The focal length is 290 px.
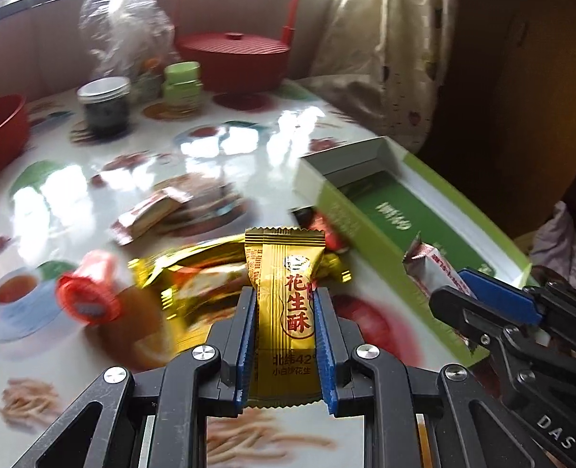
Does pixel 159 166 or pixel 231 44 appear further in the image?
pixel 231 44

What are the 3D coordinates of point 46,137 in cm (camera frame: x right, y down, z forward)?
(-34.1, -13.3, 29.2)

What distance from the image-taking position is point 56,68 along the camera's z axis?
1.210ft

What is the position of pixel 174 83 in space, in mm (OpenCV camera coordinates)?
(-159, -211, 350)

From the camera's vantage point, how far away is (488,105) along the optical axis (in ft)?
2.353

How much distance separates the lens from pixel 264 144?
13.72 inches

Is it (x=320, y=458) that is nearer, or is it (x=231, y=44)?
(x=320, y=458)

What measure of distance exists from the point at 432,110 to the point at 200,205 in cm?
70.6

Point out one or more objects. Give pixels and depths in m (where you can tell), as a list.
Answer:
- glossy tablecloth (46,198): 0.225 m
- cream patterned curtain (384,26): 0.567 m
- dark wooden wall (536,69)
- glossy gold foil candy packet (286,283): 0.116 m

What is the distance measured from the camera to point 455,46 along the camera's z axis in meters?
0.681

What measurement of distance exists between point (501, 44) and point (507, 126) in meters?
0.269

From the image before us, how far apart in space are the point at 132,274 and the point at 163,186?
0.341 ft

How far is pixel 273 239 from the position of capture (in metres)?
0.136

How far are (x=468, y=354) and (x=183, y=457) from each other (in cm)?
22.2

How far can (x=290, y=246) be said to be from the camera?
0.133 m

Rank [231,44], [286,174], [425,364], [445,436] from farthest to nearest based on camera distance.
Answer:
[231,44], [286,174], [425,364], [445,436]

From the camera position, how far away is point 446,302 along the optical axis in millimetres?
127

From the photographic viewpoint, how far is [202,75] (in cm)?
42.0
